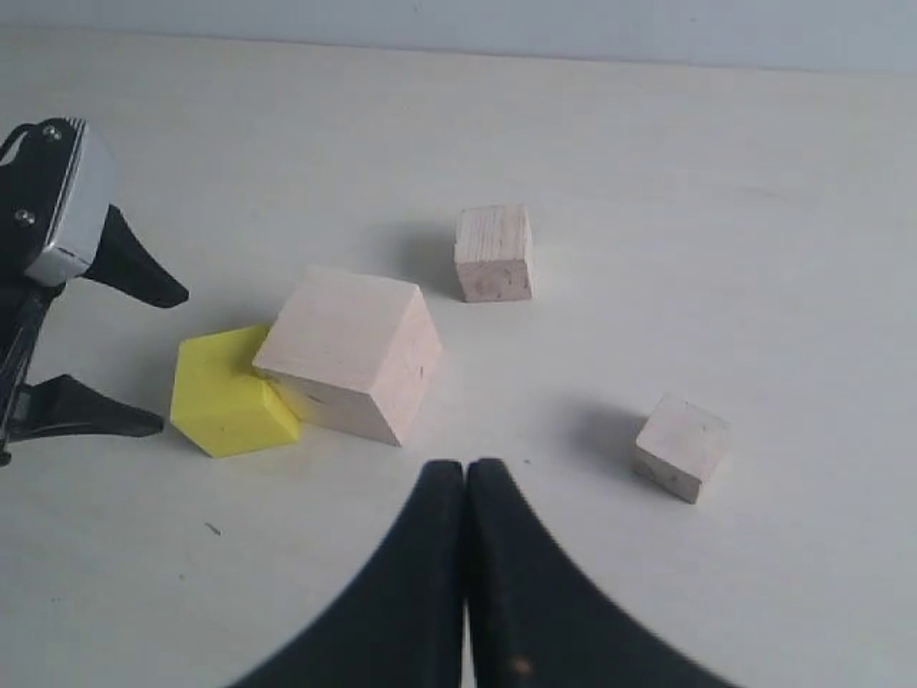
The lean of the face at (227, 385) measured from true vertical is 88 degrees.
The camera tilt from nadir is 33 degrees.
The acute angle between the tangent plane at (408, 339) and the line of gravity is 1 degree.
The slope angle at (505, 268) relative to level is 87 degrees.
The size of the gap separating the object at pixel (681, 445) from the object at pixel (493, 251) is 12.9 centimeters.
